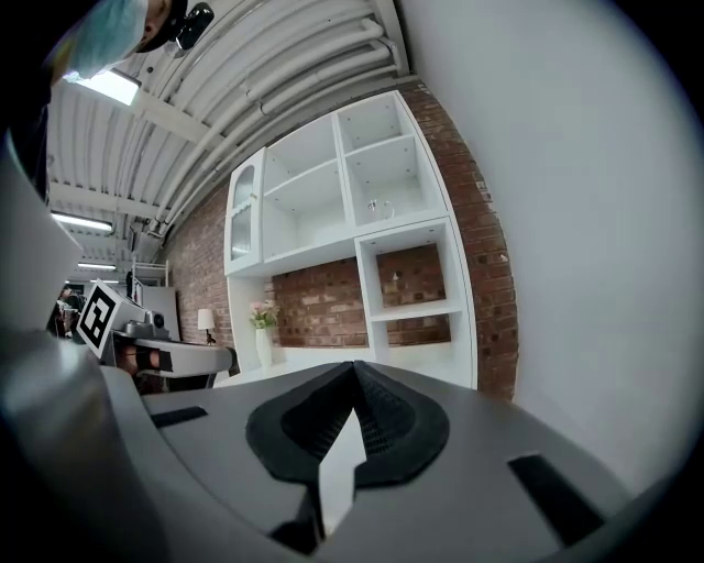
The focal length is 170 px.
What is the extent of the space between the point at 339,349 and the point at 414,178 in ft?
2.896

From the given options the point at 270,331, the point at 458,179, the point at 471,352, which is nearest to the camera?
the point at 471,352

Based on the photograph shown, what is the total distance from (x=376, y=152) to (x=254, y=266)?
2.254 feet

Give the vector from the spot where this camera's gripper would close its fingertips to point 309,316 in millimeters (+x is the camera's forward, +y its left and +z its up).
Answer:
(819, 243, -156)

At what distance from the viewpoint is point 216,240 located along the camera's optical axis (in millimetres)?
1381

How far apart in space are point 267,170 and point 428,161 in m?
0.760

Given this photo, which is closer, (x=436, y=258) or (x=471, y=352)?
(x=471, y=352)

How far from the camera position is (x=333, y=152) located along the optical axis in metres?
0.811

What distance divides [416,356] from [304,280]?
27.77 inches

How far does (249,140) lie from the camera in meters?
1.078

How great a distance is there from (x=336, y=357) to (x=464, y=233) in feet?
2.764

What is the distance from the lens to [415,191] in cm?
67.5

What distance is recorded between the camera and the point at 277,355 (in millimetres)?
907

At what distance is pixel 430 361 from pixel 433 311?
1.032 ft

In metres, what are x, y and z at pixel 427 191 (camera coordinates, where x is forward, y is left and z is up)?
(0.544, -0.274, 0.326)

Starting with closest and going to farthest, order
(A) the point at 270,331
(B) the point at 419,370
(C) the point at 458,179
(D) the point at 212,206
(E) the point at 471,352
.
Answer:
(E) the point at 471,352 → (B) the point at 419,370 → (C) the point at 458,179 → (A) the point at 270,331 → (D) the point at 212,206

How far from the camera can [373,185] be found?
728mm

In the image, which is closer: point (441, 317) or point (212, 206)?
point (441, 317)

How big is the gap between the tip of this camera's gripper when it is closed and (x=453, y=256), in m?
0.430

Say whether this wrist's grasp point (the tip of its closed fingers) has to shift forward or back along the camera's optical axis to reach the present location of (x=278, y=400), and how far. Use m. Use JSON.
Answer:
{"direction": "back", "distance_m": 0.055}

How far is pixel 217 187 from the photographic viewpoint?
1.503 metres

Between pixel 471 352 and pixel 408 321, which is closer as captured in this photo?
pixel 471 352

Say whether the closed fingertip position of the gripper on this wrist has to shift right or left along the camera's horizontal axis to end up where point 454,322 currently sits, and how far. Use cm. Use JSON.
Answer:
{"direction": "right", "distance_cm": 35.0}

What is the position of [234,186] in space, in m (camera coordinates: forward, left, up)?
(0.767, 0.684, 0.541)

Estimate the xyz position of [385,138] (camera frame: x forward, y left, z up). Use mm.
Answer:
(734, -176, 771)

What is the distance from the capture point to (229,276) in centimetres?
74.7

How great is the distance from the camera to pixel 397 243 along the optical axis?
0.582 meters
